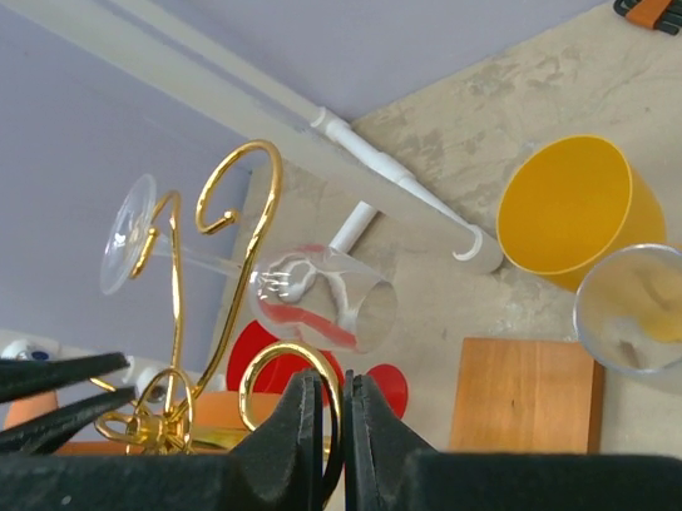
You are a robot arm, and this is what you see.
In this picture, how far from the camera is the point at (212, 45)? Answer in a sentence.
That's 67.6 cm.
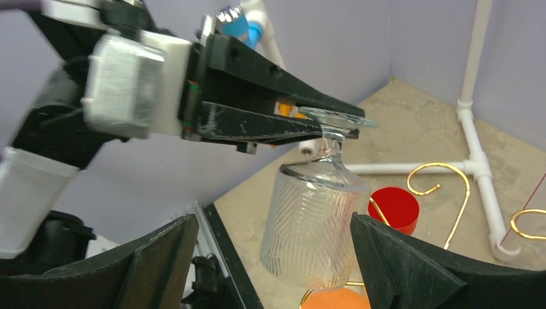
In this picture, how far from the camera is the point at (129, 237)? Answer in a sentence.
That's 80.2 cm.
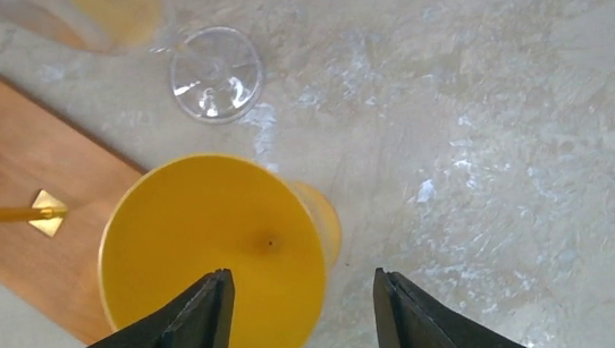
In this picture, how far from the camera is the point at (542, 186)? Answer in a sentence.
That's 31.3 cm.
